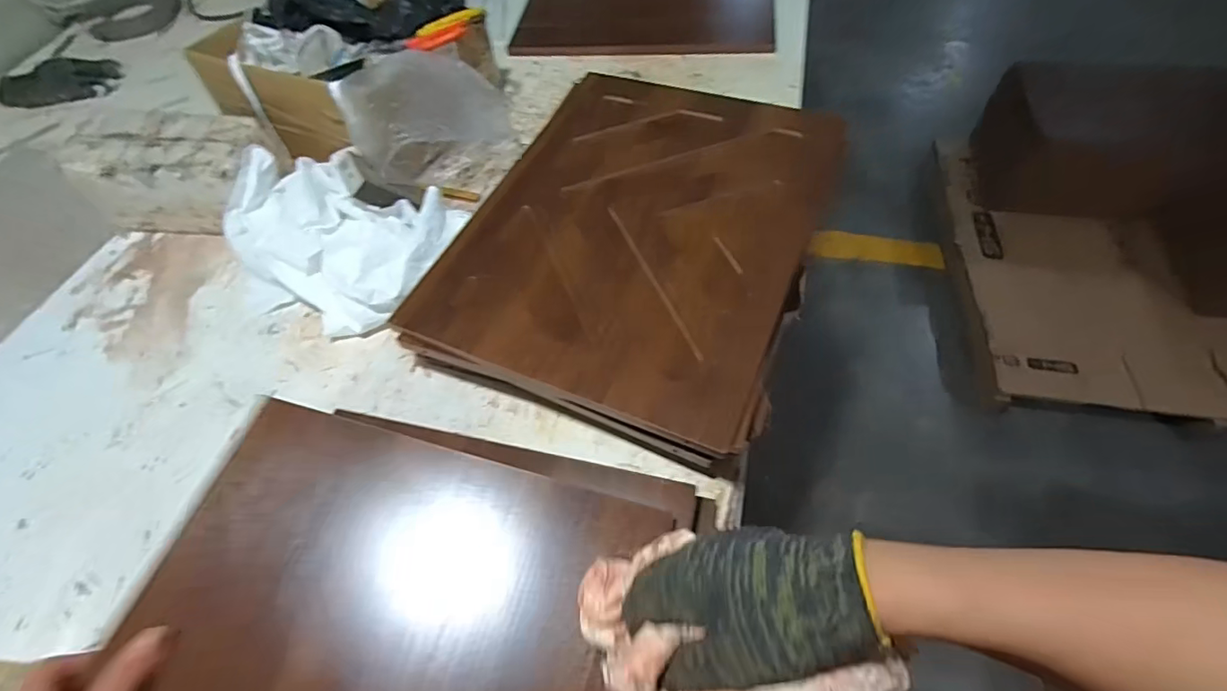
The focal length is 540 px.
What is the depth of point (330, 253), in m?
0.56
